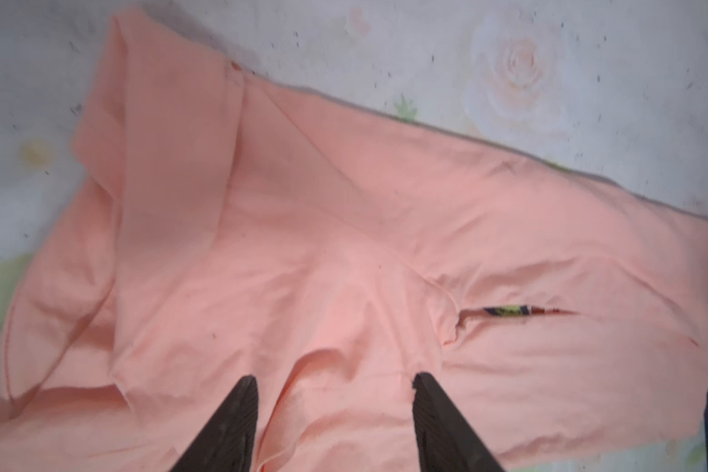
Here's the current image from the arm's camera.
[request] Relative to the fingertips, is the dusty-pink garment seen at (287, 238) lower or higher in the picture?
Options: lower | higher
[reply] higher
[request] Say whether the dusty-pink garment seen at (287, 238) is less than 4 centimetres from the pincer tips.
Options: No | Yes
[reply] No
